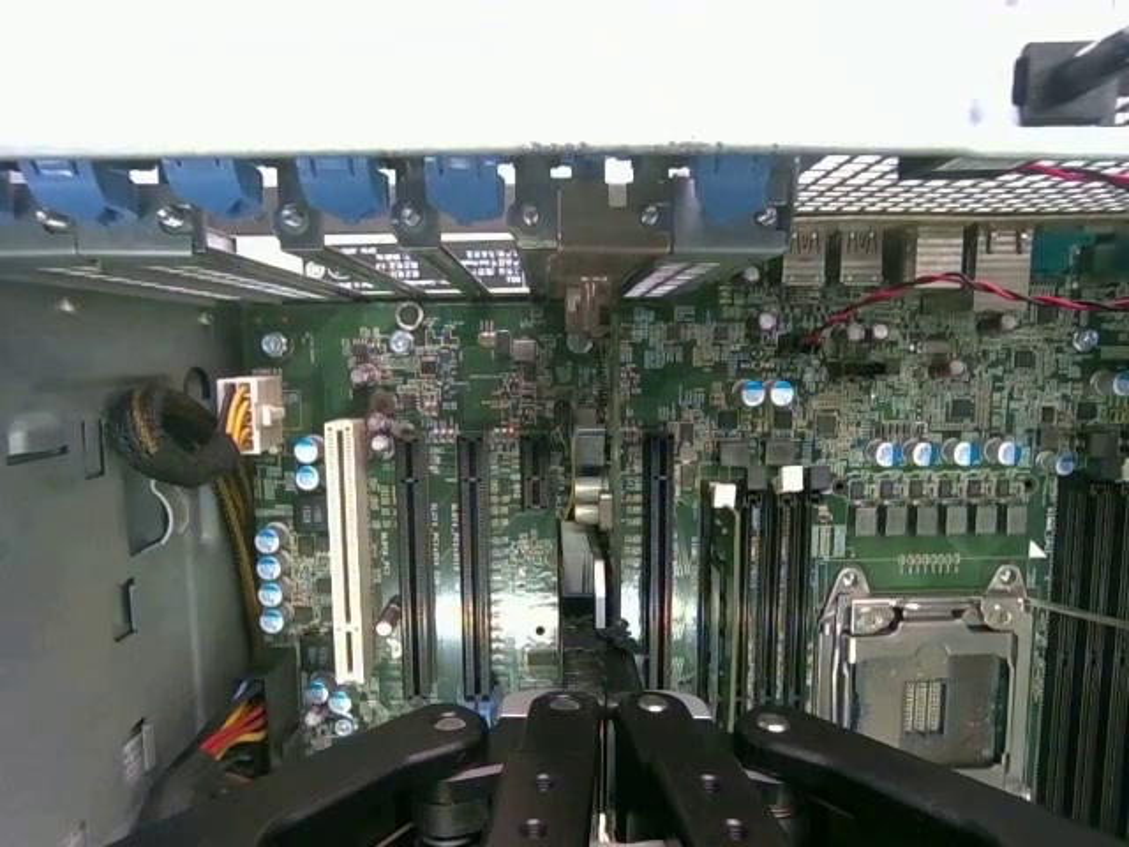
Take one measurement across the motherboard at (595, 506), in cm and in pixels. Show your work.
Physical size ≈ 27.4 cm
Edges: (258, 503), (1057, 511)
Size in pixels = √((1057 − 258)² + (511 − 503)²) = 799 px
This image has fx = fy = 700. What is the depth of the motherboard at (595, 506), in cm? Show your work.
Distance from the camera = focal length × physical size / size in pixels = 700 × 27.4 / 799 = 24.0 cm
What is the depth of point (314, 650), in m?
0.235
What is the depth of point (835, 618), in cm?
23.9
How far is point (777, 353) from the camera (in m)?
0.227
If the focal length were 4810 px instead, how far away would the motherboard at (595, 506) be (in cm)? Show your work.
Distance from the camera = focal length × physical size / size in pixels = 4810 × 27.4 / 799 = 164.9 cm
